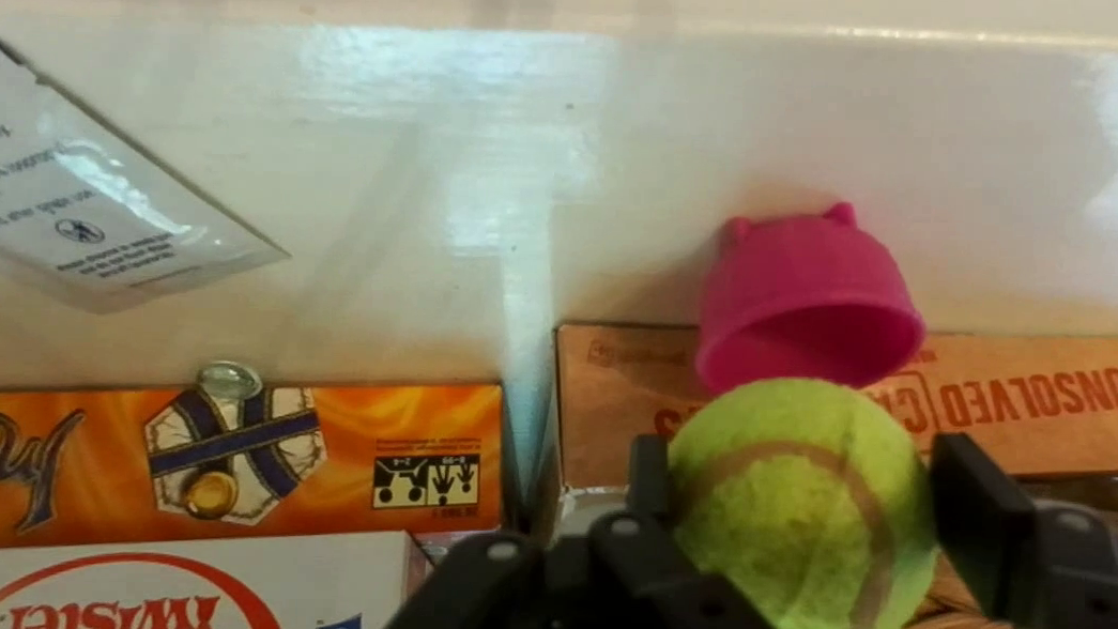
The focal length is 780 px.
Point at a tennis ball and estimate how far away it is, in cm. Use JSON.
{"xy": [801, 500], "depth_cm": 14.6}
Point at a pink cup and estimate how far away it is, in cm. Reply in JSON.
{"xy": [792, 332], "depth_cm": 21.8}
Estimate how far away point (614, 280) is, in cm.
22.4
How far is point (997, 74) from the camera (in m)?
0.166
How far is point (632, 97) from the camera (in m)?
0.162
